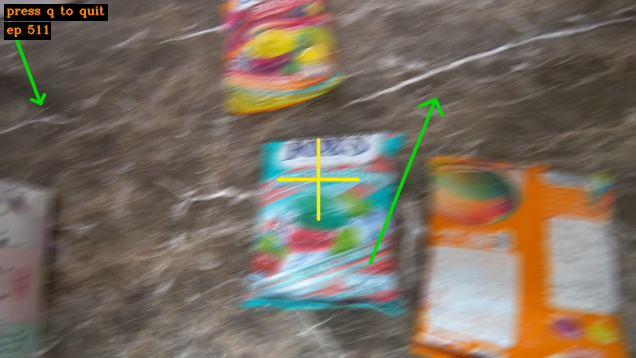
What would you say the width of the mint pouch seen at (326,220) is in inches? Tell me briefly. roughly 4.6 in
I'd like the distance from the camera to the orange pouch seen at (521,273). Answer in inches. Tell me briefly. 7.8 in, roughly.
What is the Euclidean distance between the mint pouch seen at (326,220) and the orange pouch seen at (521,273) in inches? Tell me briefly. Approximately 5.6 in.
